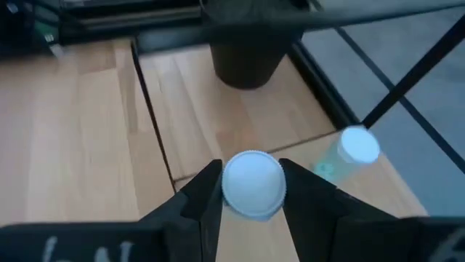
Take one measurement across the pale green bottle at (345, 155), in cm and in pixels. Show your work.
Actual size ≈ 2.5 cm
Opposite edges: (332, 142), (358, 168)
Size in the image = √((358 − 332)² + (168 − 142)²) = 37 px
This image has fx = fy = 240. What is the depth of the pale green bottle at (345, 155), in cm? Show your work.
Depth = focal length × actual size ÷ size in the image = 240 × 2.5 ÷ 37 = 16.2 cm
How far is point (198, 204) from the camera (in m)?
0.064
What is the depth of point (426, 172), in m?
1.245
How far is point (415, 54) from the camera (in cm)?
177.3
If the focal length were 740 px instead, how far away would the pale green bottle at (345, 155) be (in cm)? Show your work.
Depth = focal length × actual size ÷ size in the image = 740 × 2.5 ÷ 37 = 50.0 cm
